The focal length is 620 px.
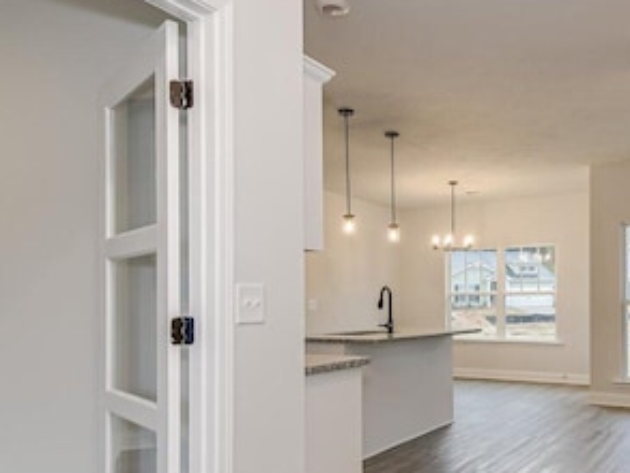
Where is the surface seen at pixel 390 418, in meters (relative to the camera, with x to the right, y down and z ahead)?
(0.64, 1.52, 5.02)

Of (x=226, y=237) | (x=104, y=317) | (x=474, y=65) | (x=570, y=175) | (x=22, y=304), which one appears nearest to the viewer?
(x=226, y=237)

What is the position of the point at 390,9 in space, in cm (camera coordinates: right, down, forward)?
(42, -121, 335)

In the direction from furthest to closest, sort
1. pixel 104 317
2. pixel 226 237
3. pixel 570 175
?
pixel 570 175 → pixel 104 317 → pixel 226 237

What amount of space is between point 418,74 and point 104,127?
2.31 meters

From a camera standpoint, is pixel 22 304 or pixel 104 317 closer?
pixel 104 317

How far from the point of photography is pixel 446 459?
455cm

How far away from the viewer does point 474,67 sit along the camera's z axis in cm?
410

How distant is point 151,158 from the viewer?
7.61ft

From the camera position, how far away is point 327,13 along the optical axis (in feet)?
11.2

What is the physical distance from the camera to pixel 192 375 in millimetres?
1968

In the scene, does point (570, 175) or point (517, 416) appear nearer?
point (517, 416)

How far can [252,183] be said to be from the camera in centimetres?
209

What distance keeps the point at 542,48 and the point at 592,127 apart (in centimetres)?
200

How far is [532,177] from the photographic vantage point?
7.57 meters

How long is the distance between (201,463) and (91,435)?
1.05 meters

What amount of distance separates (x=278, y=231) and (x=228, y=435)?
697mm

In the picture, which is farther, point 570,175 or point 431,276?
point 431,276

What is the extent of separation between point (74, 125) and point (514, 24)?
2.35m

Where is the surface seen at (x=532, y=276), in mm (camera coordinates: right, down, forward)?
(3274, 599, 8856)

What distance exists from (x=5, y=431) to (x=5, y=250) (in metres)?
0.87

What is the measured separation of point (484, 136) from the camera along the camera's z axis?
579 cm

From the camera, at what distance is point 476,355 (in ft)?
30.1
